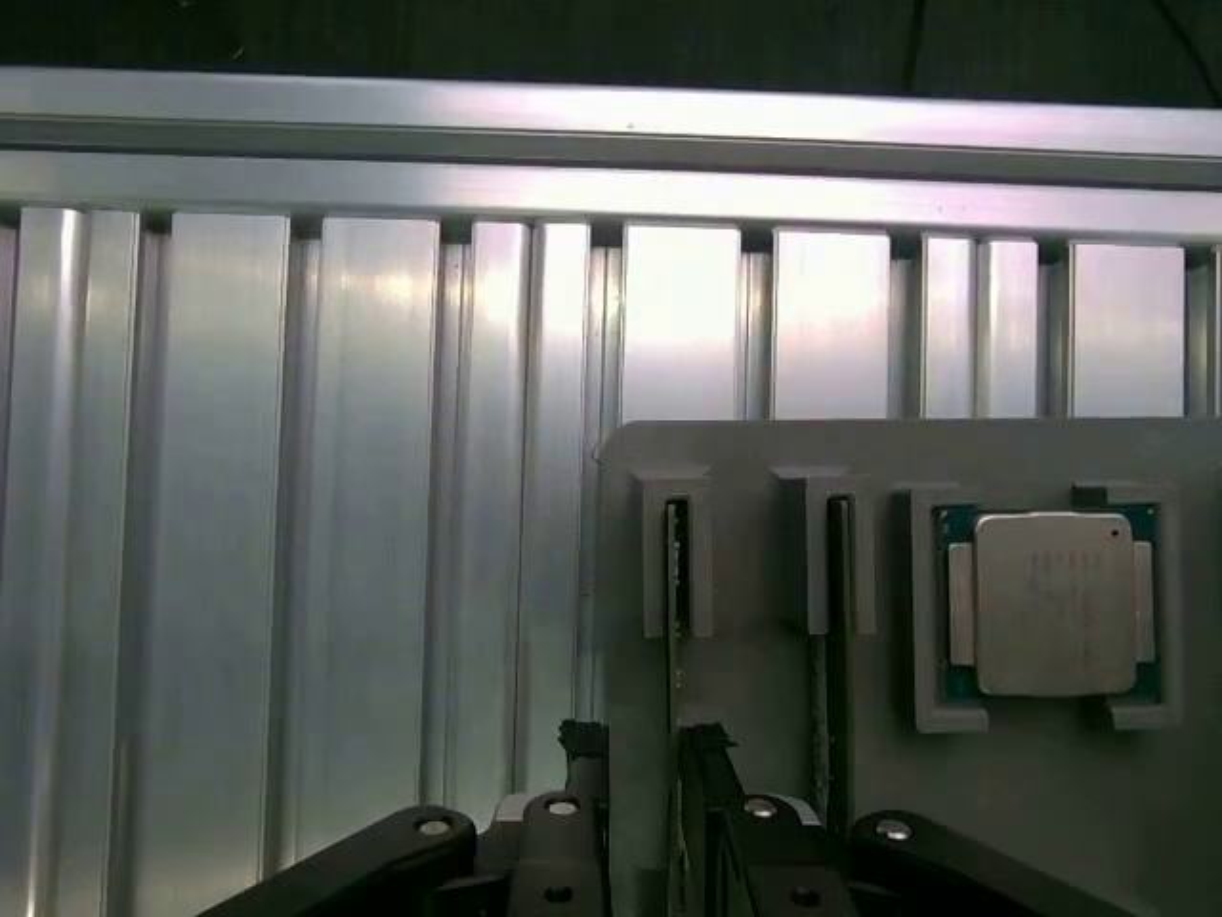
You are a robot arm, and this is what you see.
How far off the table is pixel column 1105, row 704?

18 millimetres

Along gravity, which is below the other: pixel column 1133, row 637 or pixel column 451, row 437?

Pixel column 451, row 437

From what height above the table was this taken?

198 millimetres

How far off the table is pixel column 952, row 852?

103 millimetres

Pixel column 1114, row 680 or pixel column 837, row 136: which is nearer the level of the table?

Pixel column 837, row 136

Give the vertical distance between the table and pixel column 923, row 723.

20 millimetres

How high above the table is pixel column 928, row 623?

19 millimetres

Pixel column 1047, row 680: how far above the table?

23 millimetres

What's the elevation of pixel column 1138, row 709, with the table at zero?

20 millimetres

